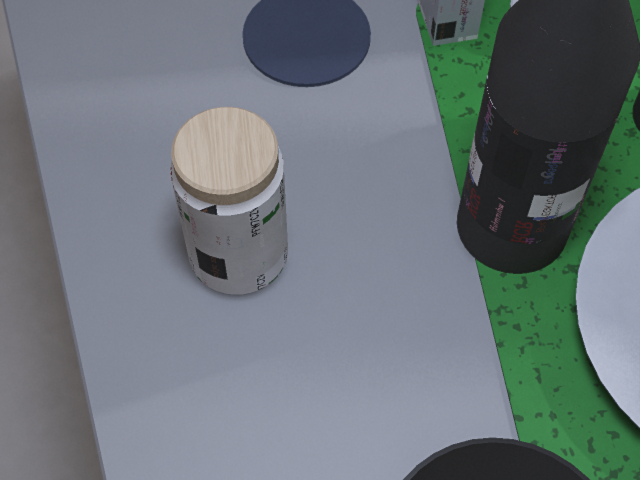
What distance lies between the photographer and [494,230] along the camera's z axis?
66.1 cm

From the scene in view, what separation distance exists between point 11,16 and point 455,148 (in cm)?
35.8

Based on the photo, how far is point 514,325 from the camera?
2.226ft

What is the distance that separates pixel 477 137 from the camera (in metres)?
0.62

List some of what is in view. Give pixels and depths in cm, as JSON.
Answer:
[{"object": "jar", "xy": [231, 199], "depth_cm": 59.1}]

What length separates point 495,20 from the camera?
809 mm

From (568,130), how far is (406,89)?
0.24 m

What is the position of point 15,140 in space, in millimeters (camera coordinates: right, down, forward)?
(-488, -159, 1684)

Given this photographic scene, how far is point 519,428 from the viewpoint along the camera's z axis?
0.64 metres

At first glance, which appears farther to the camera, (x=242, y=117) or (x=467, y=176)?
(x=467, y=176)

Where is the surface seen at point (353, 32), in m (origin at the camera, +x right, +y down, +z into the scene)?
(0.026, -0.158, 0.801)

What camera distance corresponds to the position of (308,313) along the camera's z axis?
686 millimetres

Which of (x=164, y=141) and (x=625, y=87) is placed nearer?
(x=625, y=87)

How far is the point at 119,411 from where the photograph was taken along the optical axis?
65.2cm

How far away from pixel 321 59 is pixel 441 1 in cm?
9.9

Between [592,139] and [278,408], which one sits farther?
[278,408]

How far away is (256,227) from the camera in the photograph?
621mm

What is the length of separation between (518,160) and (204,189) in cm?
17.7
